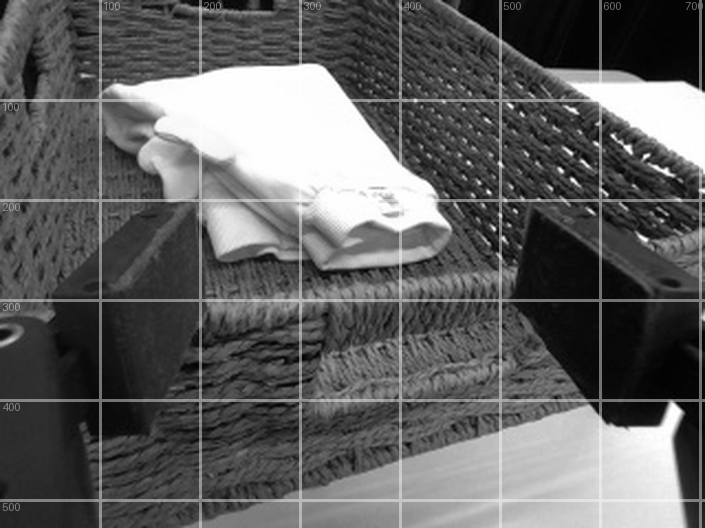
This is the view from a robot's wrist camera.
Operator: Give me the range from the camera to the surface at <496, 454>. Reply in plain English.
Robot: Looks like 216 millimetres.
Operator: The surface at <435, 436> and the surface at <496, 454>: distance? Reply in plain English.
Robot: Roughly 32 millimetres.
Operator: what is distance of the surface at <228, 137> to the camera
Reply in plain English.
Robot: Roughly 237 millimetres.
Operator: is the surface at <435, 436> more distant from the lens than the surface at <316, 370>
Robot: yes
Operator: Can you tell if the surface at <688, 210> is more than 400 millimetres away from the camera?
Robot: no
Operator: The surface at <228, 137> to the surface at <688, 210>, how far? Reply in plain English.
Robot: That's roughly 208 millimetres.
